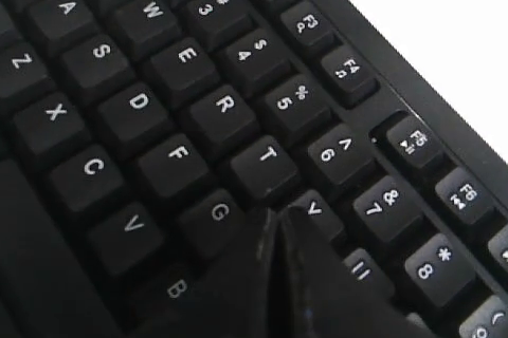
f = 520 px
Forward distance along the gripper's pointing direction, fingertips to the keyboard at [155, 74]?
~1.6 inches.
which direction should the robot hand go, and how much, to face the keyboard at [155, 74] straight on
Left by 1.3 inches, up by 1.4 inches.
